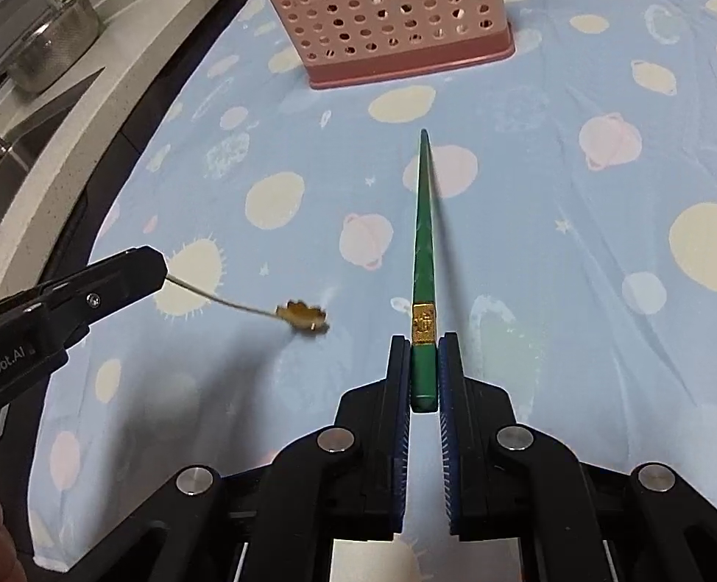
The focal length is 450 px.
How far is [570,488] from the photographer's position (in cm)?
6.0

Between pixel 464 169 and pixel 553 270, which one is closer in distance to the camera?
pixel 553 270

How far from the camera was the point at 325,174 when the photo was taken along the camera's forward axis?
0.32m

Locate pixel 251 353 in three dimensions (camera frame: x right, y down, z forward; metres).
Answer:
(-0.064, 0.038, 0.267)

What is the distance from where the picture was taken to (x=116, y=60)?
54.6cm

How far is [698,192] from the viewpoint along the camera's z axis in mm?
200

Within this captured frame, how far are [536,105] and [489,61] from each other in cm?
6.8

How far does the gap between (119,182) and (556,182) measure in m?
0.49

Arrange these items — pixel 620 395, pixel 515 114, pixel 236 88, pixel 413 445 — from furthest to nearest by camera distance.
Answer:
1. pixel 236 88
2. pixel 515 114
3. pixel 413 445
4. pixel 620 395

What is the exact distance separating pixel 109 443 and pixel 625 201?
0.37 m

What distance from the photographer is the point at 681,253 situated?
0.19 m

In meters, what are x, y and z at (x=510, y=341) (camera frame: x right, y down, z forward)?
(0.072, 0.025, 0.211)

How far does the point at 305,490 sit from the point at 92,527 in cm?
28.9

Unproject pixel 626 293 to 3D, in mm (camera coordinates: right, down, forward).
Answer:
(129, 4, 196)

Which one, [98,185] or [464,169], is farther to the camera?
[98,185]

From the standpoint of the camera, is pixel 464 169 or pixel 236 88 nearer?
pixel 464 169

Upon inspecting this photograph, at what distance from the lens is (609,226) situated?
8.46 inches

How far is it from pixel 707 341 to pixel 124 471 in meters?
0.35

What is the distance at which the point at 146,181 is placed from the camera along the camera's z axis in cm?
40.6

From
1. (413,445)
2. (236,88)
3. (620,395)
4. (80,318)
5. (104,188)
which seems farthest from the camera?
(104,188)

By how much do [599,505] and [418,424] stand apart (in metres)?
0.15

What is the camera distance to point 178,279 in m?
0.32

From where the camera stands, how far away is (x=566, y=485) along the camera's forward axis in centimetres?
6.1
